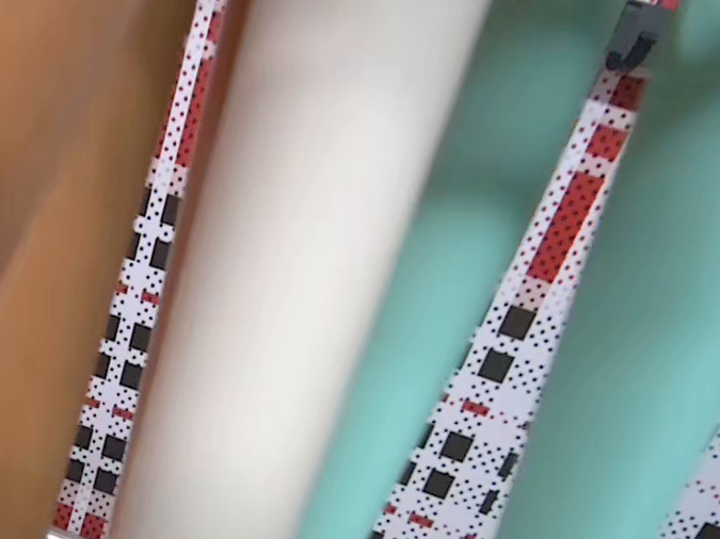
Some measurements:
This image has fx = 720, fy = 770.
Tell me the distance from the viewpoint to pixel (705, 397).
8.2 centimeters
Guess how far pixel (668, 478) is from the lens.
8.4 centimeters
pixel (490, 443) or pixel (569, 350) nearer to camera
pixel (569, 350)
